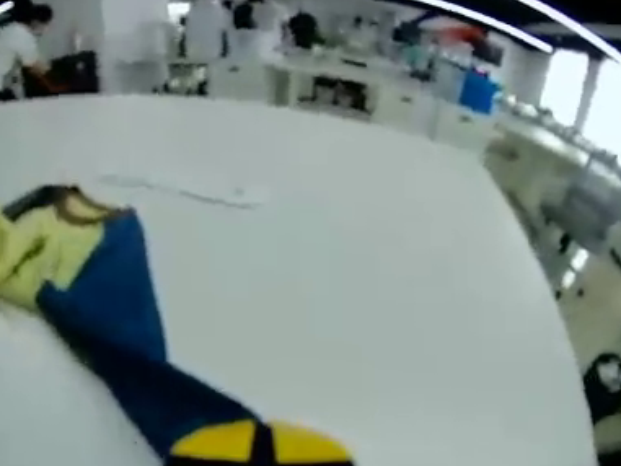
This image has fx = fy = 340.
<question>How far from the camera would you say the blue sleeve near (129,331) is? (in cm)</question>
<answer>24.6 cm.</answer>
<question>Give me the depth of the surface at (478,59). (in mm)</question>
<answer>4220 mm.</answer>
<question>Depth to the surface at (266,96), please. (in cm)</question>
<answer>240.1 cm.</answer>
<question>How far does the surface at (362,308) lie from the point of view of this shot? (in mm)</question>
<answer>329 mm.</answer>
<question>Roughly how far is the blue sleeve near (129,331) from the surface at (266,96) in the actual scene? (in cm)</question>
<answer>242.5 cm.</answer>
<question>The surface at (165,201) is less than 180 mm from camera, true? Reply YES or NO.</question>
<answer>NO.</answer>
